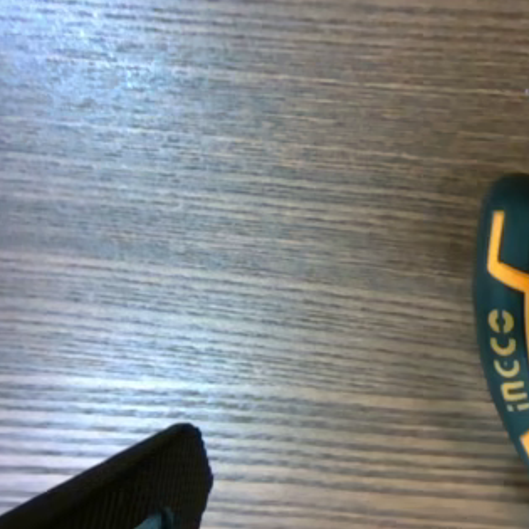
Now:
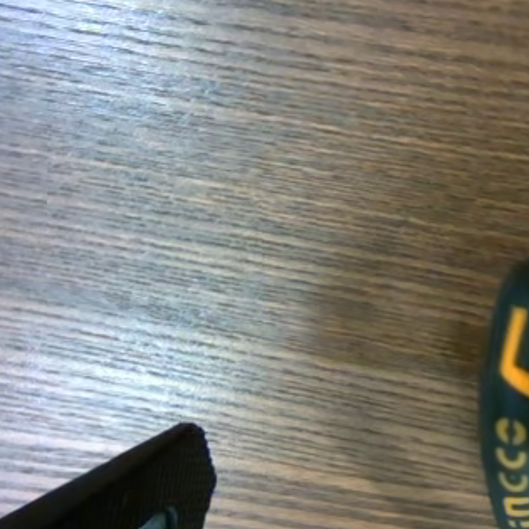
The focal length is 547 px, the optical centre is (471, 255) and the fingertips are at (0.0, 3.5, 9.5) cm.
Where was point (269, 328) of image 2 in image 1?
[289, 263]
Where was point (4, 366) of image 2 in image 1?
[63, 318]
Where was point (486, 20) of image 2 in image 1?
out of view
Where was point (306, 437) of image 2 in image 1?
[328, 361]
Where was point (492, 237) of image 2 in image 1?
[475, 165]
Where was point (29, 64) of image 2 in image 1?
[71, 48]
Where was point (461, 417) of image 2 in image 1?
[461, 331]
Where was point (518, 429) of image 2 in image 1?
[506, 318]
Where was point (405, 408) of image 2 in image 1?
[413, 327]
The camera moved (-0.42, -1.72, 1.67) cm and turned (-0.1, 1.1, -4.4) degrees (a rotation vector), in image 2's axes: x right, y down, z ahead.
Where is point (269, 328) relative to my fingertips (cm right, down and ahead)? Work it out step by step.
Same point in image 1: (289, 263)
Lens distortion: small
Corrected for the turn = (289, 263) rotated by (0.1, -1.1, 4.4) degrees = (277, 248)
Shift in y = 248 - 328 = -80 px
Pixels from centre = 248 - 255 = -7 px
Depth = (focal length × move down - pixels from centre × move ahead) / shift = (547 × (-1.72) - (-7) × 1.67) / (-80) = (-940.84 - (-11.69)) / (-80) = -929.15 / (-80) = 11.6 cm
Right of the camera = (x - centre x) × depth / focal length = (269 - 471) × 11.6 / 547 = -4.3 cm
Down from the camera = (y - centre y) × depth / focal length = (328 - 255) × 11.6 / 547 = 1.5 cm
Offset = (right, down, depth) - fingertips = (-4.3, 1.5, 11.6) - (0.0, 3.5, 9.5) = (-4.3, -2.0, 2.1) cm
Is that point where the fingertips would close? no
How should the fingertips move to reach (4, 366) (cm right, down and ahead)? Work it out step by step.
Same point in image 1: (63, 318)
Lens distortion: small
Corrected for the turn = (63, 318) rotated by (0.1, -1.1, 4.4) degrees = (43, 286)
Shift in y = 286 - 366 = -80 px
Pixels from centre = 286 - 255 = 31 px
Depth = (focal length × move down - pixels from centre × move ahead) / shift = (547 × (-1.72) - 31 × 1.67) / (-80) = (-940.84 - 51.77) / (-80) = -992.61 / (-80) = 12.4 cm
Right of the camera ≈ -10.8 cm
Down from the camera ≈ 2.6 cm
Offset = (right, down, depth) - fingertips = (-10.8, 2.6, 12.4) - (0.0, 3.5, 9.5) = (-10.8, -0.9, 2.9) cm
Is that point where the fingertips would close? no
